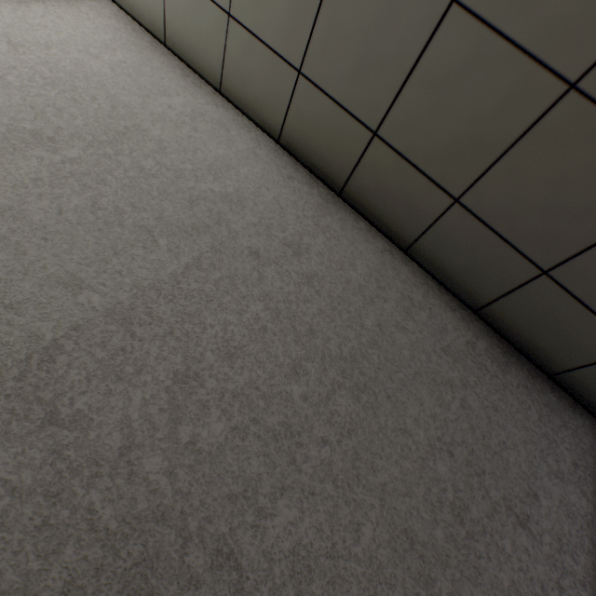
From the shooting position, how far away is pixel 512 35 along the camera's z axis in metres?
1.00

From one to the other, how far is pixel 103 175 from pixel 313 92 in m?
1.07

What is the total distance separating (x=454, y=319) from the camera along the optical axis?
1572 millimetres

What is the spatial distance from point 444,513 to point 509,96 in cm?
152

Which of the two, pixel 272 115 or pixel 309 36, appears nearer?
pixel 309 36

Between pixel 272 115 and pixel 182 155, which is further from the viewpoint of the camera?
pixel 272 115

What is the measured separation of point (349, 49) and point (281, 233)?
0.85m

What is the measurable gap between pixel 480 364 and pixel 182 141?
6.19 feet

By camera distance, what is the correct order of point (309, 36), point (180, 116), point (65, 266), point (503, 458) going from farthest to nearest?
point (180, 116) > point (309, 36) > point (503, 458) > point (65, 266)

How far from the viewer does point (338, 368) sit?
1192 mm

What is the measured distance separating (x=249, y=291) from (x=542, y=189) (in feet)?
4.05

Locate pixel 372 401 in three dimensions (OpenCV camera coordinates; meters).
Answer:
(0.29, 0.41, 1.17)

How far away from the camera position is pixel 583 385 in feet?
4.93

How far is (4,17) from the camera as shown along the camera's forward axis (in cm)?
155

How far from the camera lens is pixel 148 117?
1541 millimetres

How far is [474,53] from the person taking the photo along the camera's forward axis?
108 centimetres

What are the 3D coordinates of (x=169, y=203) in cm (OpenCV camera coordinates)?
(-57, -42, 131)

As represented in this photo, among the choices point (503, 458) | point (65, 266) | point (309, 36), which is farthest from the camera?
point (309, 36)

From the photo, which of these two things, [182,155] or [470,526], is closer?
[470,526]

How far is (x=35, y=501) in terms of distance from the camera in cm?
73

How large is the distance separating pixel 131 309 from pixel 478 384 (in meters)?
1.52

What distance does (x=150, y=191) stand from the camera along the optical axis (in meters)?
1.31

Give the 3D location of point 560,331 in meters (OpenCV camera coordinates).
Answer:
(1.26, 0.16, 1.43)
